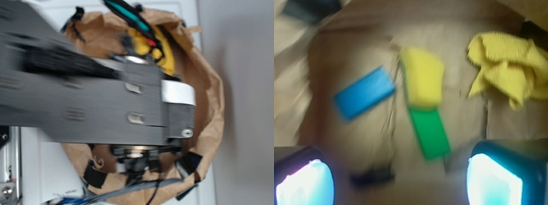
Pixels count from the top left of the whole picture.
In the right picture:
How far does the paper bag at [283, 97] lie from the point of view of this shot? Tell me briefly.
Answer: 0.10 m, roughly.
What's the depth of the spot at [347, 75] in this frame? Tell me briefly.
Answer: Approximately 0.20 m.
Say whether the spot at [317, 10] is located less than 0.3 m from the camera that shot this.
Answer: yes
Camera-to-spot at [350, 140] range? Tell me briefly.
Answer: 0.19 m from the camera.
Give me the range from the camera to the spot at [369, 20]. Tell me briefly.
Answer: Depth: 0.19 m.
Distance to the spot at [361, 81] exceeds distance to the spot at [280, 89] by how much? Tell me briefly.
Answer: Depth difference is 0.09 m.
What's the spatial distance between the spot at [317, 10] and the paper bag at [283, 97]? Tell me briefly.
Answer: I'd say 0.06 m.
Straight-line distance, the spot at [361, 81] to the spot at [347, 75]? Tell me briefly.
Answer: I'd say 0.02 m.
